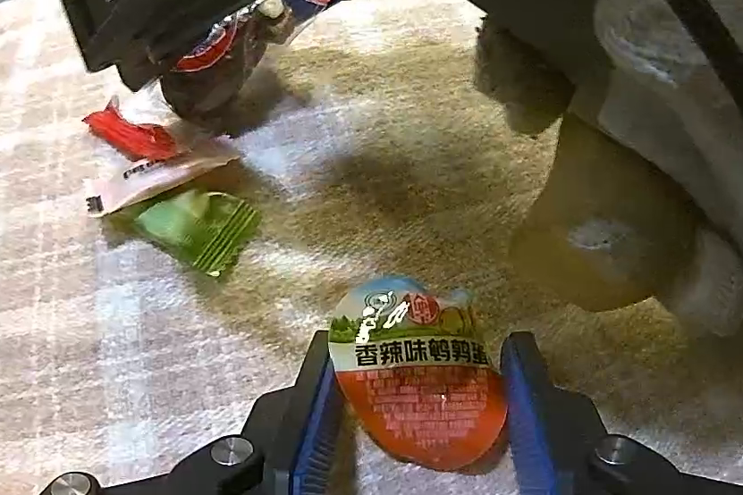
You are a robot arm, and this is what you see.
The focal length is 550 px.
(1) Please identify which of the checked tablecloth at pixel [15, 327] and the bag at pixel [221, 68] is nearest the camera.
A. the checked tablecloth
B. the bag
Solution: A
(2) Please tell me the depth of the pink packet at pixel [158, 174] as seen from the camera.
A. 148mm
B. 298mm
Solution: A
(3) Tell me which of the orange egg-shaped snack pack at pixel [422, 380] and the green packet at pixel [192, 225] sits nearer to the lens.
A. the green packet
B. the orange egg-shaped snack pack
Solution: B
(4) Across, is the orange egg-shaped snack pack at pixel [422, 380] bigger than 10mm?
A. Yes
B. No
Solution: A
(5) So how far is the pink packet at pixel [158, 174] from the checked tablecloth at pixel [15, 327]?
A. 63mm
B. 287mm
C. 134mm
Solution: A
